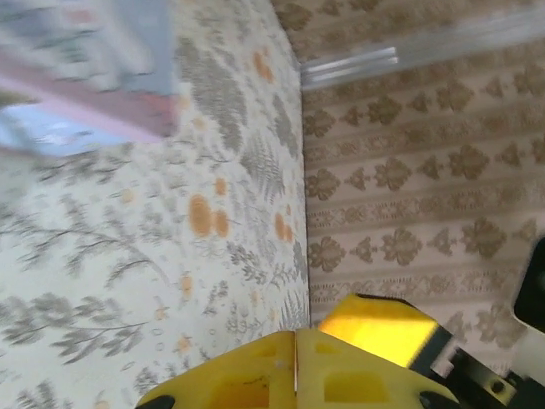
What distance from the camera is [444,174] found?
2.274ft

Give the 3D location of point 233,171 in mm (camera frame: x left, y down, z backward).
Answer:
(44, -37, -444)

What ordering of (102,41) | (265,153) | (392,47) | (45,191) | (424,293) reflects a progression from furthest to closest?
(392,47) → (424,293) → (265,153) → (45,191) → (102,41)

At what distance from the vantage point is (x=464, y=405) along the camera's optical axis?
173 mm

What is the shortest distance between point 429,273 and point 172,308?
48.7 centimetres

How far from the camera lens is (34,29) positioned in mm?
133

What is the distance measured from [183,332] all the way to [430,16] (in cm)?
71.3

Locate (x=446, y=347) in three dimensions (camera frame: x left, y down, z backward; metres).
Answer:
(-0.082, 0.068, -0.179)

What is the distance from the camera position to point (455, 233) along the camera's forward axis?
0.653 metres

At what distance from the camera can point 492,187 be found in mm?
655

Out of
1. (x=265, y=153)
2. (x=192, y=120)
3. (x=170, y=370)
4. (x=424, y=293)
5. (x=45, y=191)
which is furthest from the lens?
(x=424, y=293)

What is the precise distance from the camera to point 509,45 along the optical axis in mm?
723

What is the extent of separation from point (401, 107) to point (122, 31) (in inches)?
26.95

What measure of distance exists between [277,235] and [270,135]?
149 millimetres

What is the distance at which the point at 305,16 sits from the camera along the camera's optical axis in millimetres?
726

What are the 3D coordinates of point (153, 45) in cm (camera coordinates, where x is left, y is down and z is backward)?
(5.9, -7.9, -19.6)

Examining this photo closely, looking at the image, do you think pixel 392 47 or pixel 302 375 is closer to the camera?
pixel 302 375

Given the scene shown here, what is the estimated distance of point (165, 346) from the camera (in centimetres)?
29.0

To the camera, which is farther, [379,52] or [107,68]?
[379,52]

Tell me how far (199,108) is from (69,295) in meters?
0.226

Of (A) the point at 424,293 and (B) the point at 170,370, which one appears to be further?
(A) the point at 424,293

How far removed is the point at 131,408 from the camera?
0.820 feet

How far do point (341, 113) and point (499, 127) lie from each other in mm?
300
